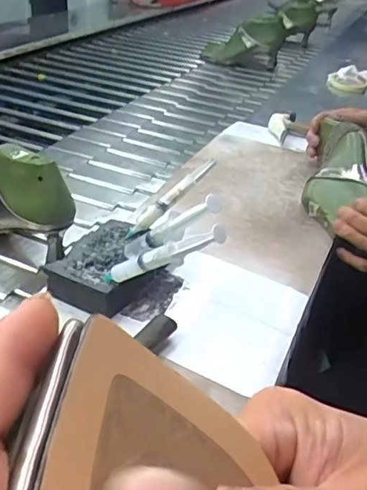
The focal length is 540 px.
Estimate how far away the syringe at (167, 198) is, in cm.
61.1
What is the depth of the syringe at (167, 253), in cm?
47.6
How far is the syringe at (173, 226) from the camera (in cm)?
48.5
